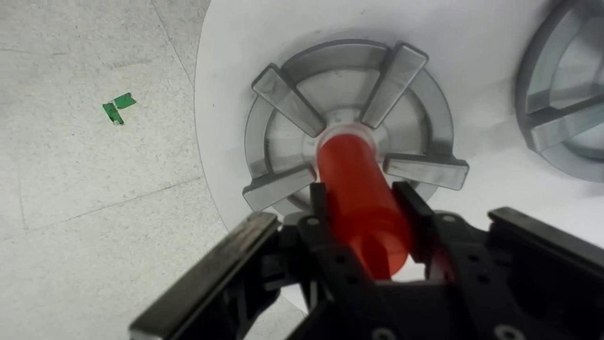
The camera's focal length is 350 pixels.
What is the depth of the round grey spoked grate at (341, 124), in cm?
21.4
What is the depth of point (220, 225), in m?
0.832
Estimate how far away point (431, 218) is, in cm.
12.7
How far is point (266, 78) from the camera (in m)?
0.191
